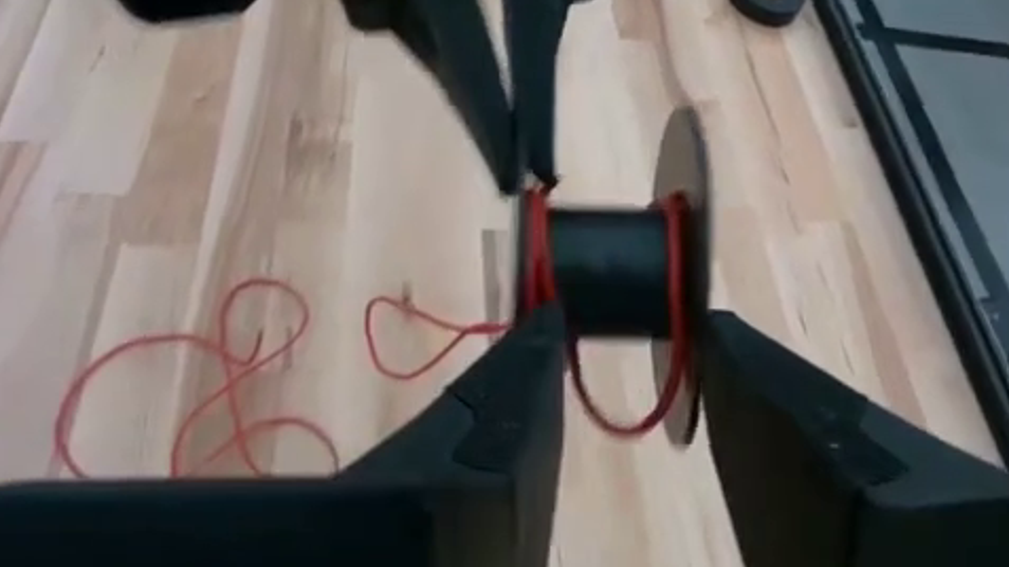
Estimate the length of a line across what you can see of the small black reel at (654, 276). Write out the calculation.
True size ~ 2.7 cm
Opposite edges: (555, 276), (709, 276)
Size in the image = 709 - 555 = 154 px
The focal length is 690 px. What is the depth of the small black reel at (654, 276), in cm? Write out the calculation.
Distance = focal length * true size / size in the image = 690 * 2.7 / 154 = 12.1 cm
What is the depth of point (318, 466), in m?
0.378
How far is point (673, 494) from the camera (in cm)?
41.4
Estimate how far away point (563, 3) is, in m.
0.147
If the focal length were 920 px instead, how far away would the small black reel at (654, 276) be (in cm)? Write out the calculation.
Distance = focal length * true size / size in the image = 920 * 2.7 / 154 = 16.1 cm
